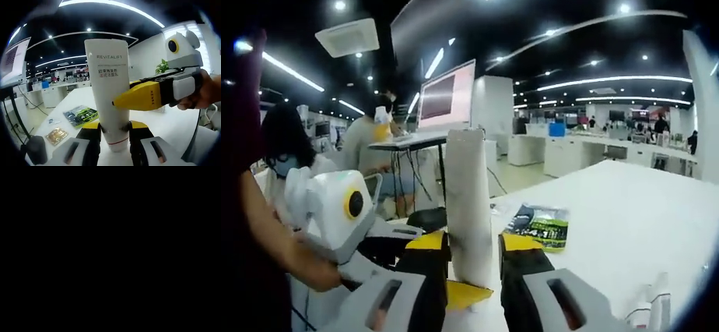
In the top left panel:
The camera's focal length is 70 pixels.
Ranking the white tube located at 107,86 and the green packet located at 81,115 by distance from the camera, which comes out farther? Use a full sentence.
Between the white tube located at 107,86 and the green packet located at 81,115, the greater distance from the camera belongs to the green packet.

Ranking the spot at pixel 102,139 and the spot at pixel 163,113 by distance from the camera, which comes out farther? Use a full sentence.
Between the spot at pixel 102,139 and the spot at pixel 163,113, the greater distance from the camera belongs to the spot at pixel 163,113.

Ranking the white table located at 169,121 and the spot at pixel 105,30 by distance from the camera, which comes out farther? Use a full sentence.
Between the white table located at 169,121 and the spot at pixel 105,30, the greater distance from the camera belongs to the spot at pixel 105,30.

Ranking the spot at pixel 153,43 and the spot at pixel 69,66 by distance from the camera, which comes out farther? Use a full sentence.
Between the spot at pixel 153,43 and the spot at pixel 69,66, the greater distance from the camera belongs to the spot at pixel 69,66.

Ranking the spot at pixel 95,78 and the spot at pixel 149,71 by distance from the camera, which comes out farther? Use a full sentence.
Between the spot at pixel 95,78 and the spot at pixel 149,71, the greater distance from the camera belongs to the spot at pixel 149,71.

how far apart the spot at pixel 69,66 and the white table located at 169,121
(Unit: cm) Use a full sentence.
Taking depth into account, the spot at pixel 69,66 and the white table located at 169,121 are 611.5 centimetres apart.

